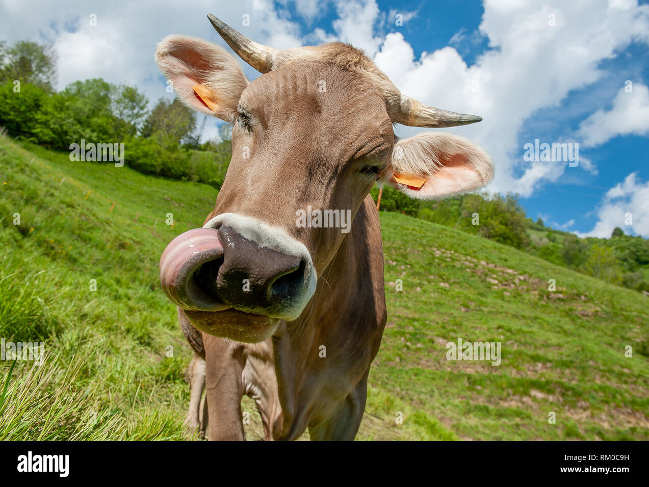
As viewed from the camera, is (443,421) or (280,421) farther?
(443,421)

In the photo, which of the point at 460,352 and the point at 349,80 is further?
the point at 460,352

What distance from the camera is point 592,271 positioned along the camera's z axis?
63.1 m

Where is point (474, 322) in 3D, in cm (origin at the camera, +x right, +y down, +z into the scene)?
(830, 433, 2045)

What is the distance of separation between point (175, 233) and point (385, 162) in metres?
22.0

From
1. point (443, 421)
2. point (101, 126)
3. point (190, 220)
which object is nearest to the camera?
point (443, 421)

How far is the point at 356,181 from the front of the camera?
244cm

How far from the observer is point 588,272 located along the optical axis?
63761mm

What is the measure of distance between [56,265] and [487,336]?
1814cm

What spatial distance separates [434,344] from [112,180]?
102 ft

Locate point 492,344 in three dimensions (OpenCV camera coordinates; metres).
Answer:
(7.82, 4.72, 17.23)

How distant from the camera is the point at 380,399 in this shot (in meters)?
8.87

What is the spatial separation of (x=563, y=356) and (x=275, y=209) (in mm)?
20472

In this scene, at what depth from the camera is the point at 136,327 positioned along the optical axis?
6.02 meters

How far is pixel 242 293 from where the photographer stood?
5.05 feet

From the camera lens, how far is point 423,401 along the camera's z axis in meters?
12.1

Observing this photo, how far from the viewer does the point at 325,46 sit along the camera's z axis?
2.95 meters

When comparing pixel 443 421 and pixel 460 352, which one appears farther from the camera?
pixel 460 352

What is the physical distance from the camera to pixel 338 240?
2569mm

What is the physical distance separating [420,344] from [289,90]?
1584 centimetres

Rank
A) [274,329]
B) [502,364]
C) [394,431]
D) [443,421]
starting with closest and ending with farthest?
[274,329] → [394,431] → [443,421] → [502,364]

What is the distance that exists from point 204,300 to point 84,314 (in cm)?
462

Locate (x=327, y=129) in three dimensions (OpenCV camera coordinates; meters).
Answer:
(0.01, -0.67, 2.18)
